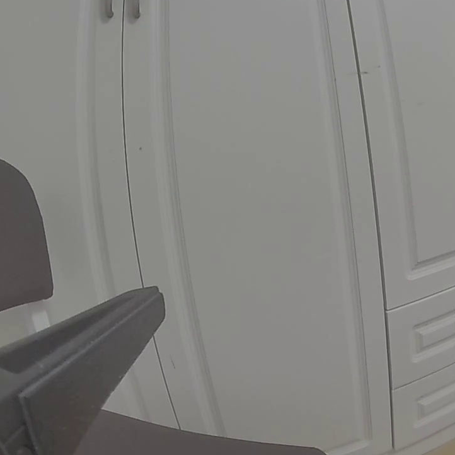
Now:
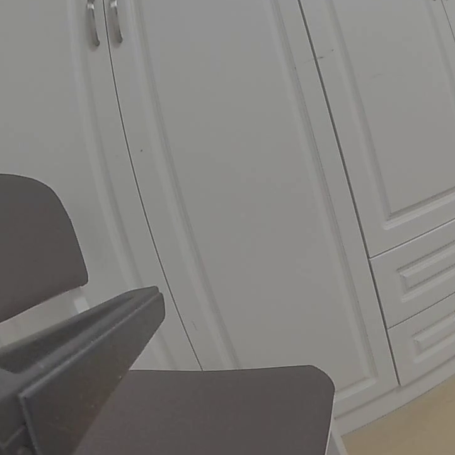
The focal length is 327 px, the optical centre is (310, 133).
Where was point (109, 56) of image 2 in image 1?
[121, 32]
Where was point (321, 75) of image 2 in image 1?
[362, 93]
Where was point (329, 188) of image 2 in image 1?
[354, 226]
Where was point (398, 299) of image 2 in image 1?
[409, 359]
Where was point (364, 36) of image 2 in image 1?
[414, 57]
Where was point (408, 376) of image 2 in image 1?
[404, 440]
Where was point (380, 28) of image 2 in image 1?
[432, 51]
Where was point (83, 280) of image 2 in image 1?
[47, 292]
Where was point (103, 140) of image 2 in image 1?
[98, 129]
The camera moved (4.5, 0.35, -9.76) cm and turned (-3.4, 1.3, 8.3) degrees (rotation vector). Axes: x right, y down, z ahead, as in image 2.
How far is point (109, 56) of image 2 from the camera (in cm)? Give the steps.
In image 1: (121, 32)
Lens distortion: too large to triangulate
Depth by eye ~ 55.5 cm
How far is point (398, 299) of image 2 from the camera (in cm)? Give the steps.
In image 1: (409, 359)
Lens distortion: too large to triangulate
Depth by eye ~ 68.1 cm
